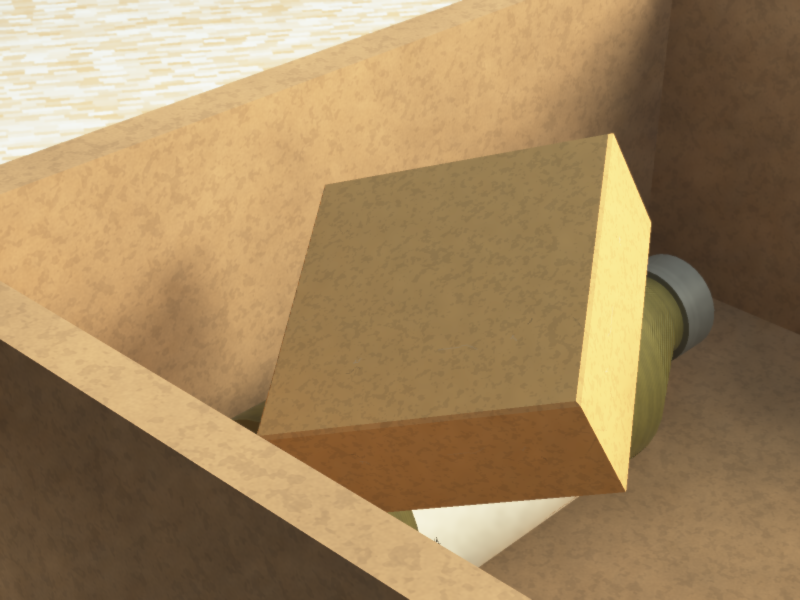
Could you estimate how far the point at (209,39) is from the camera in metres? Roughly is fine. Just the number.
2.43

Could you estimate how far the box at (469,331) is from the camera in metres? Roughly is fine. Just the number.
0.32

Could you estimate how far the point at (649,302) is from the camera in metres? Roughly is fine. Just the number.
0.44

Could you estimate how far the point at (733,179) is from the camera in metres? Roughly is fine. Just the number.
0.52

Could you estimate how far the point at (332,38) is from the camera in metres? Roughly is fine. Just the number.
2.44

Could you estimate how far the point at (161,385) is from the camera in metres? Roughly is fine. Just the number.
0.28

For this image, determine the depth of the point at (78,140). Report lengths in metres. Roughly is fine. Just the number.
0.37

